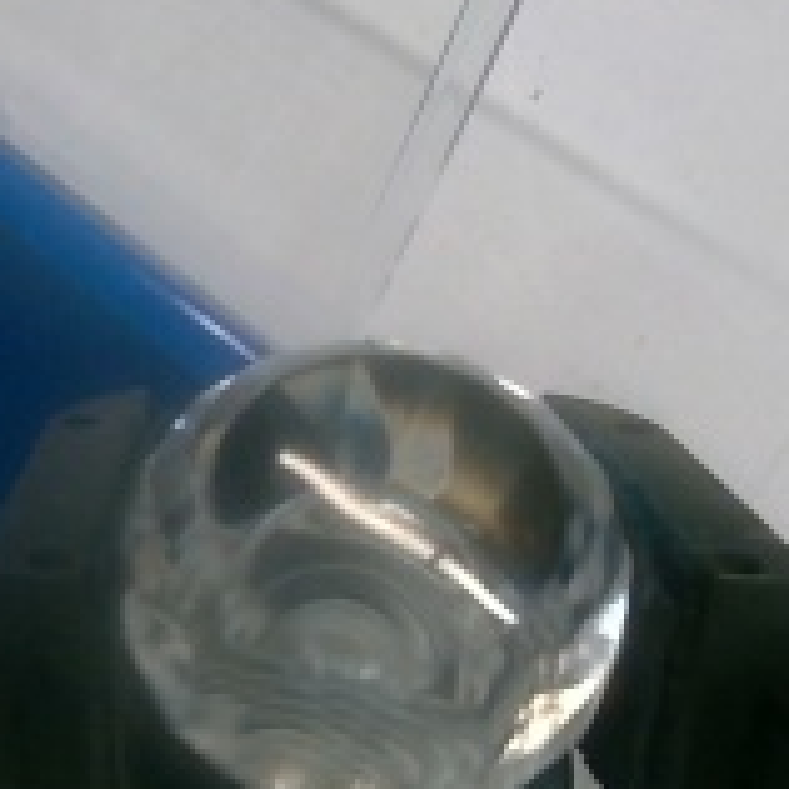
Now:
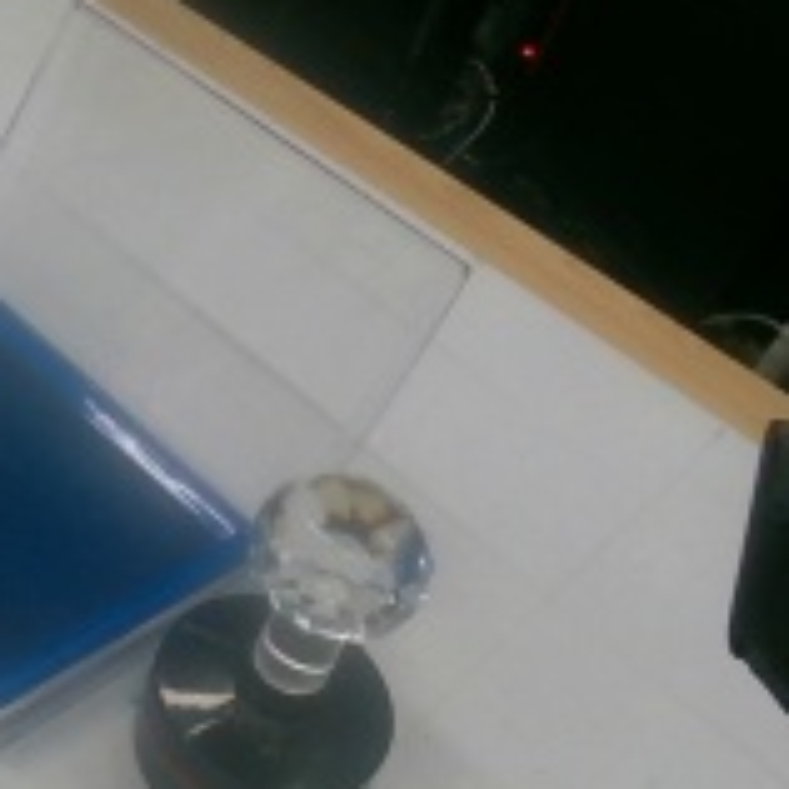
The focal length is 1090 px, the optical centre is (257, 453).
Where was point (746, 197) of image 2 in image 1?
out of view
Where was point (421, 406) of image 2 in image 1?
out of view
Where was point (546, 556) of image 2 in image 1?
out of view
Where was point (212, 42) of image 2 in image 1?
out of view
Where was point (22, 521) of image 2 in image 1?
out of view
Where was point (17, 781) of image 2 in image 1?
out of view
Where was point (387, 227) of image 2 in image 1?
out of view
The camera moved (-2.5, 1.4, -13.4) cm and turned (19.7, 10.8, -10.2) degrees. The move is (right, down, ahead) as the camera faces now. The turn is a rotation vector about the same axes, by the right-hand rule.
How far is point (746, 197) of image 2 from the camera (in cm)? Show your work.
Same point in image 1: out of view, so can't triangulate
Depth by eye ≈ 169.9 cm
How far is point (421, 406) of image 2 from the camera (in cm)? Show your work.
Same point in image 1: out of view, so can't triangulate
Depth by eye ≈ 36.4 cm
